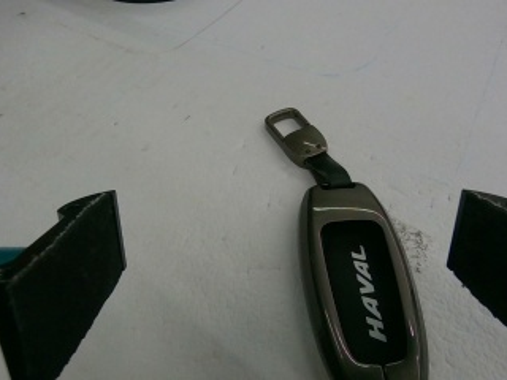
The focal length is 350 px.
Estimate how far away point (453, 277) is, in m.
0.142
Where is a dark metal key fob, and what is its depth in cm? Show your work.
Pixel: (357, 277)
Edge pixels: (301, 256), (395, 235)
Size in the image = sqrt((395 - 301)**2 + (256 - 235)**2) = 96 px
Physical size ~ 3.8 cm
Distance from the camera = focal length * physical size / size in the image = 350 * 3.8 / 96 = 13.9 cm
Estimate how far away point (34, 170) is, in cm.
19.2
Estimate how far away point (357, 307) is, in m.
0.125
